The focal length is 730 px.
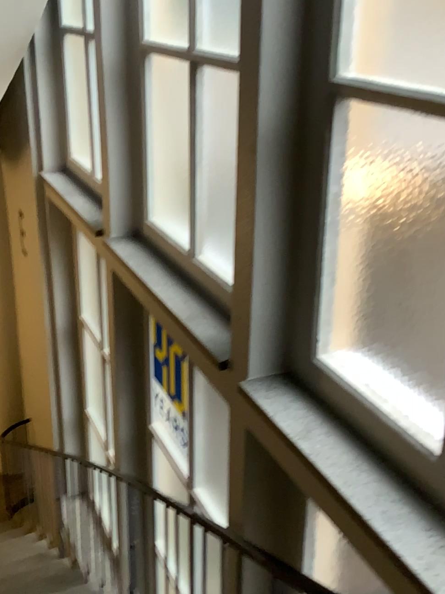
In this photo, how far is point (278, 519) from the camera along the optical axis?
270cm

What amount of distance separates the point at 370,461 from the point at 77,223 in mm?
2795

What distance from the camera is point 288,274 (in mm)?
2351

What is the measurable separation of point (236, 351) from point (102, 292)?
191cm

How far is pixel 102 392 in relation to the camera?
178 inches

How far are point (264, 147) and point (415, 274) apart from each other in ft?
2.04

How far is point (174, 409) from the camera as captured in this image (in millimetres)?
3700

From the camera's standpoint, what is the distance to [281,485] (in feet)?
8.63

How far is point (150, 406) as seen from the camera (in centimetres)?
404

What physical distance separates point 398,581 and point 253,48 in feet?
4.76

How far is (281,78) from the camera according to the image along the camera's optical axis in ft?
6.90

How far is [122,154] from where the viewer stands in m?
3.73

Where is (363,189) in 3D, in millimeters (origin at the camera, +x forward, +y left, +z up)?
(2185, -422, 322)

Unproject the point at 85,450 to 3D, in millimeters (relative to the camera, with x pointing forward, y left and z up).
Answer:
(4936, 924, -1032)

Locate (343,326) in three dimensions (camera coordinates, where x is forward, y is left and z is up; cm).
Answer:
(234, -38, -9)

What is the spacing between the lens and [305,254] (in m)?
2.28

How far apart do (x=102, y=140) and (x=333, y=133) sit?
6.40ft

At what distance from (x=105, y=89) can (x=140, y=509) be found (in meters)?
2.37
